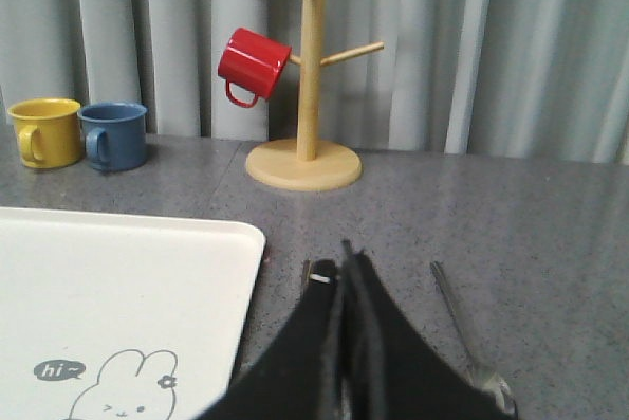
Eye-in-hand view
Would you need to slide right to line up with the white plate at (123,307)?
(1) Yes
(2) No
2
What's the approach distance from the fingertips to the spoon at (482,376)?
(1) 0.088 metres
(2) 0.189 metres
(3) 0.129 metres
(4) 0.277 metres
2
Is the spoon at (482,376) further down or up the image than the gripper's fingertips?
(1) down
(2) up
1
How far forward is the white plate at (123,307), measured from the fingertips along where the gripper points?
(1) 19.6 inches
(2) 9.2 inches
2
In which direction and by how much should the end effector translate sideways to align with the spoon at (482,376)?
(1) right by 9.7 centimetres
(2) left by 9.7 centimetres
1
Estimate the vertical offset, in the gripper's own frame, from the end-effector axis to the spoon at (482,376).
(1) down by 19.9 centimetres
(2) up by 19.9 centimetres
1
